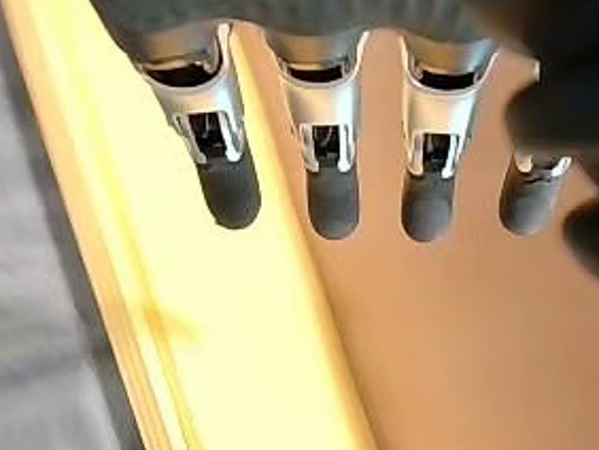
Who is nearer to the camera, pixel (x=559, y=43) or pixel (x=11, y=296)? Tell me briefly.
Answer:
Of pixel (x=559, y=43) and pixel (x=11, y=296), nearest the camera position is pixel (x=559, y=43).
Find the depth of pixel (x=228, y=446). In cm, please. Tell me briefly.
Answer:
Seen from the camera, pixel (x=228, y=446) lies at a depth of 44.4cm.
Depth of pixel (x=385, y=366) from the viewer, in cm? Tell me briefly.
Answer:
Pixel (x=385, y=366) appears at a camera distance of 48.2cm.
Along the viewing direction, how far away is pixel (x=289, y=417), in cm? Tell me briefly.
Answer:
Pixel (x=289, y=417) is at a depth of 47.5cm.
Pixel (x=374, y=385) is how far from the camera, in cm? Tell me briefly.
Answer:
Relative to the camera, pixel (x=374, y=385) sits at a depth of 49.5cm.
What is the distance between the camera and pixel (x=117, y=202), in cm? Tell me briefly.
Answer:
Pixel (x=117, y=202) is at a depth of 46.2cm.
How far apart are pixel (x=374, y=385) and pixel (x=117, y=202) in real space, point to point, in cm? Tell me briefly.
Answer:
From pixel (x=374, y=385) to pixel (x=117, y=202) it is 22.8cm.
